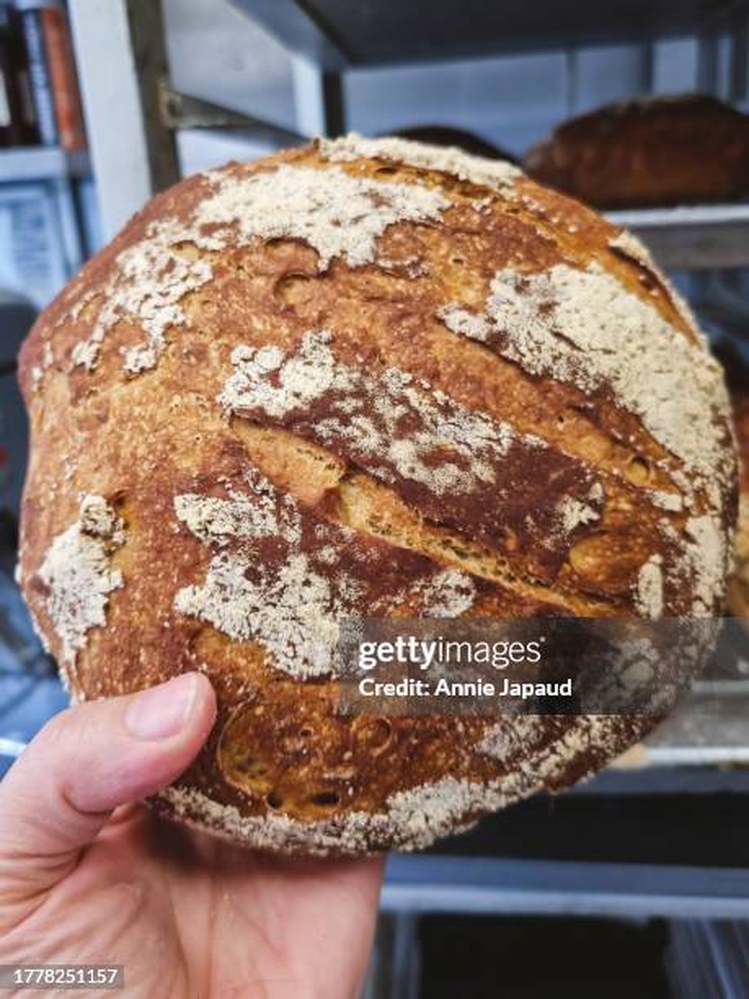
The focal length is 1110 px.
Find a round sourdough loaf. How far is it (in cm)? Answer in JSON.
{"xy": [364, 469], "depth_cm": 27.4}
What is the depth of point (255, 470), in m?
0.272
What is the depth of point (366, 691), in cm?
27.2
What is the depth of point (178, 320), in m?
0.284
